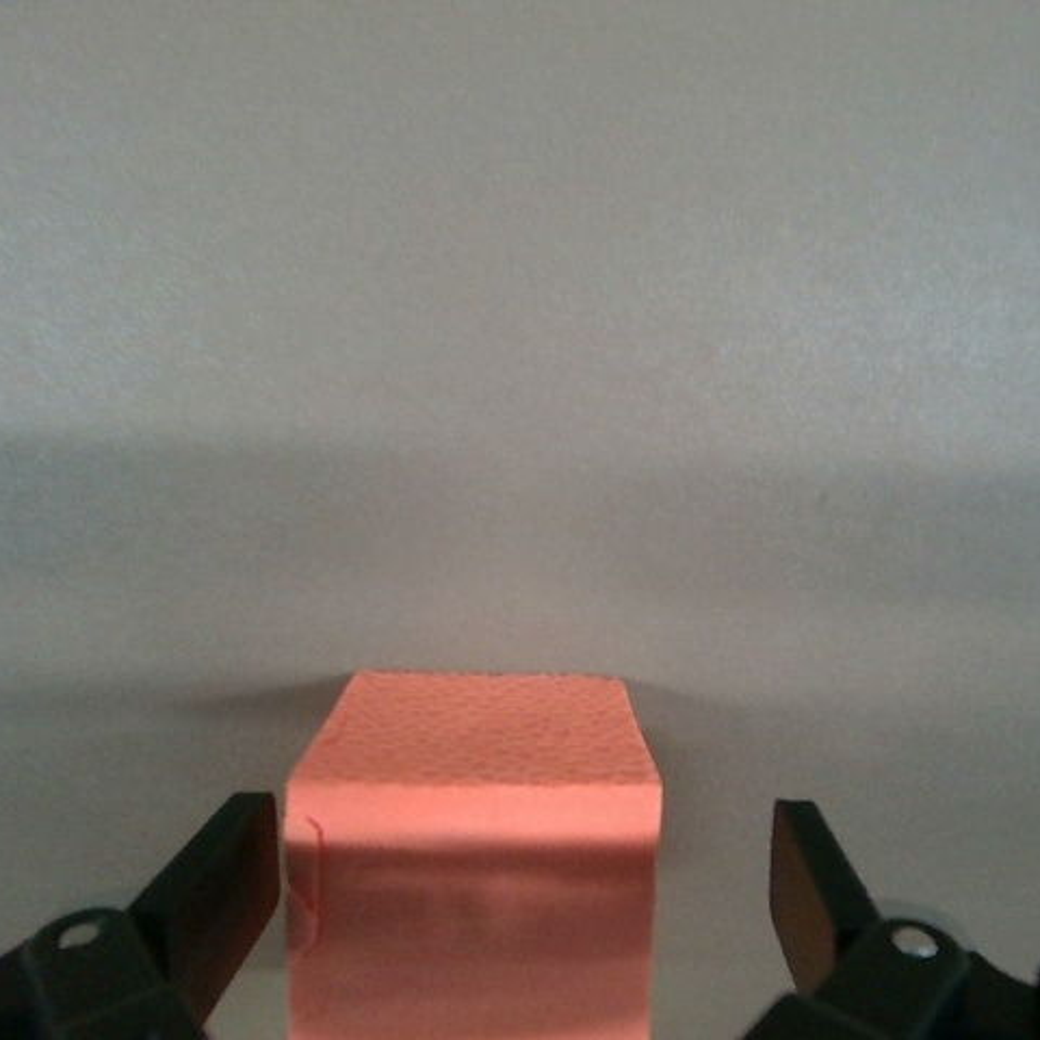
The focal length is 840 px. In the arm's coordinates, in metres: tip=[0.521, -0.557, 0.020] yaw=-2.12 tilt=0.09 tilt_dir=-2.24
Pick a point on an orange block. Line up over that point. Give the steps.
Orange block: at (475, 848)
Spot straight below the gripper: (526, 846)
Offset right in the image: about -0.008 m
Offset up in the image: about 0.016 m
Image right, in the arm's axes = (cos(yaw), sin(yaw)) = (cos(-2.12), sin(-2.12)) = (-0.522, -0.853)
Image up, in the arm's axes = (-sin(yaw), cos(yaw)) = (0.853, -0.522)
Move = offset right * image right + offset up * image up = -0.008 * (-0.522, -0.853) + 0.016 * (0.853, -0.522) = (0.018, -0.002) m
Target = tip + move = (0.521, -0.557) + (0.018, -0.002) = (0.539, -0.559) m
Length of the move = sqrt(0.018^2 + (-0.002)^2) = 0.018 m
Already lined up (within 0.02 m)? 0.018 < 0.02, so yes
